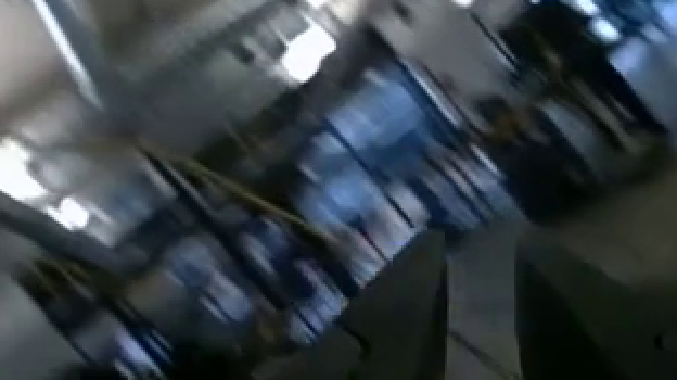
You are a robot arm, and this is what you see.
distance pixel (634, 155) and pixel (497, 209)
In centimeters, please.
The direct distance between pixel (634, 155) and pixel (497, 209) works out to 97 cm.

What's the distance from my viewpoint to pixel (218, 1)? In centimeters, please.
Looking through the camera, pixel (218, 1) is about 408 cm away.

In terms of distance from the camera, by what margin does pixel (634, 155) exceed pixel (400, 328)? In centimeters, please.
With pixel (400, 328) set to zero depth, pixel (634, 155) sits at 434 cm.

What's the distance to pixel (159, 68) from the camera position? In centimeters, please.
Looking through the camera, pixel (159, 68) is about 428 cm away.

